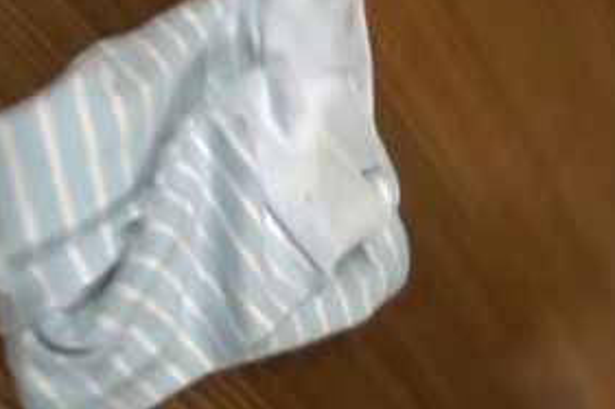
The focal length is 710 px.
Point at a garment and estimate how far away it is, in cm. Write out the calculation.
Pixel: (178, 191)
Opposite edges: (122, 36), (263, 354)
Apparent span = √((263 - 122)² + (354 - 36)²) = 348 px
Actual span ≈ 11.0 cm
Distance from the camera = focal length × actual span / apparent span = 710 × 11.0 / 348 = 22.4 cm
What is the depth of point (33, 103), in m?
0.176
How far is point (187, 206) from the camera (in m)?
0.208
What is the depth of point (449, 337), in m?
0.334
